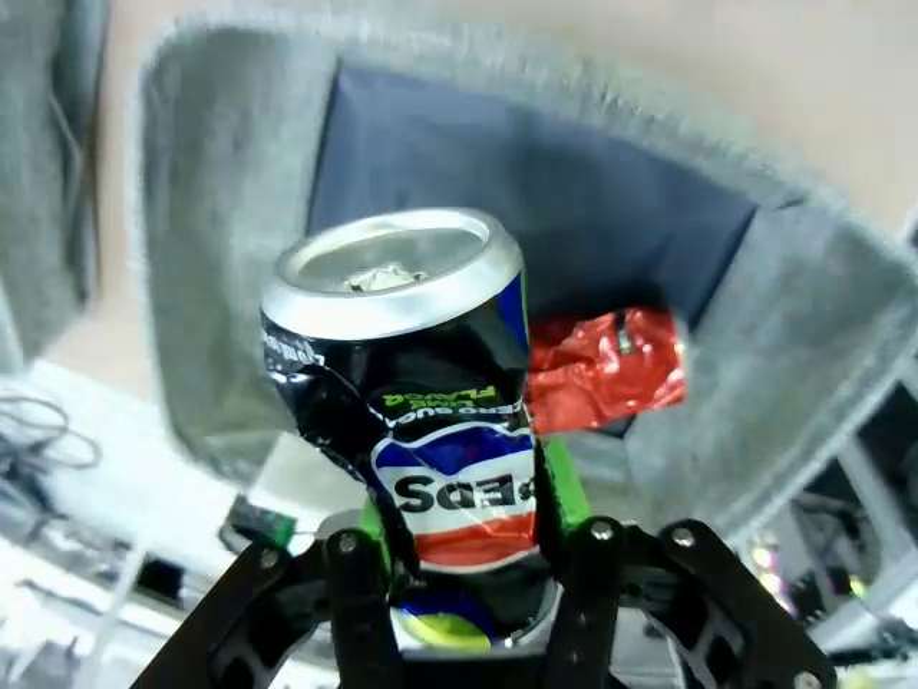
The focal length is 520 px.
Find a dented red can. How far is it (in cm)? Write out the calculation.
Position in the image: (603, 369)
Endpoints: (596, 316), (611, 422)
Size in the image = sqrt((611 - 596)^2 + (422 - 316)^2) = 107 px
True size: about 5.0 cm
Depth = focal length * true size / size in the image = 520 * 5.0 / 107 = 24.3 cm
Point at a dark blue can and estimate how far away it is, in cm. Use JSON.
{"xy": [416, 416], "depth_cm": 9.8}
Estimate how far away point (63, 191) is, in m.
0.211
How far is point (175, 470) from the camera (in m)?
0.593
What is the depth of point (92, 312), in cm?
28.9
